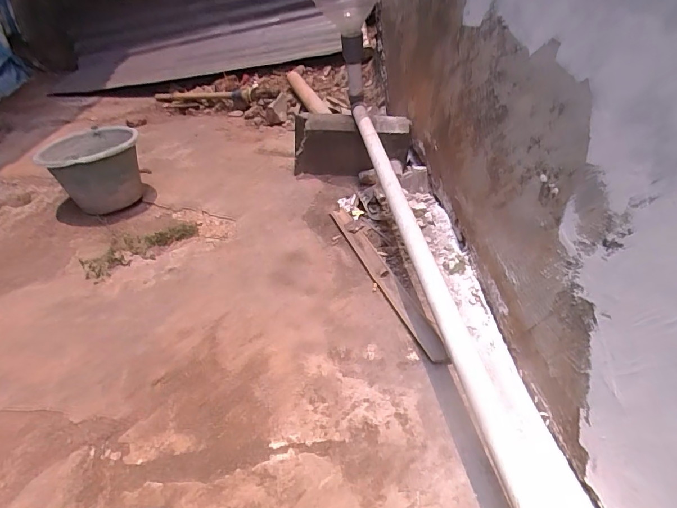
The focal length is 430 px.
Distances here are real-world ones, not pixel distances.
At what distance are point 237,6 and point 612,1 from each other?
1424mm

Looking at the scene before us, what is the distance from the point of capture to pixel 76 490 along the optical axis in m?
0.660

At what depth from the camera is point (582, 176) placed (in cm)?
64.3

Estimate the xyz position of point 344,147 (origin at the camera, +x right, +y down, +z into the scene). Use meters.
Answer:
(0.019, -0.348, 1.399)

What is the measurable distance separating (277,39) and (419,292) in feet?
4.880

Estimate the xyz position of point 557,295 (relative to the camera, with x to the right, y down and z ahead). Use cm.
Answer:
(37.0, 7.0, 72.5)

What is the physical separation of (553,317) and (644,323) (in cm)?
19.9

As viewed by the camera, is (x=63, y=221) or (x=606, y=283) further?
(x=63, y=221)

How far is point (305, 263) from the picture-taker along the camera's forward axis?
43.88 inches

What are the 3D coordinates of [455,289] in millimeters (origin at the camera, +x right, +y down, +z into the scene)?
(284, 86, 1037)

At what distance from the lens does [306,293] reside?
102.9 cm

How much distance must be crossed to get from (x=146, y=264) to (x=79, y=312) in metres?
0.190

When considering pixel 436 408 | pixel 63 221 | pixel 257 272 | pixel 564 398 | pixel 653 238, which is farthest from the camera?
pixel 63 221

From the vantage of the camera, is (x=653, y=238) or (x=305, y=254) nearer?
(x=653, y=238)

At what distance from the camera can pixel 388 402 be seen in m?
0.812

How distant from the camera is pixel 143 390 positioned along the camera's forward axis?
802mm

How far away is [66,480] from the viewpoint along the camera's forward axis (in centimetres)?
67.1

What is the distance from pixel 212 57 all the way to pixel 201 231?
110.2cm

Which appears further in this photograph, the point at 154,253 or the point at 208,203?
the point at 208,203

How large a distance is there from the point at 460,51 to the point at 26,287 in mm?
1163

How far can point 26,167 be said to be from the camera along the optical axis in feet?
4.478

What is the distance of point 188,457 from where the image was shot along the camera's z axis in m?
0.709

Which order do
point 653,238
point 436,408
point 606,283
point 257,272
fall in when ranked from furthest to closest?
1. point 257,272
2. point 436,408
3. point 606,283
4. point 653,238
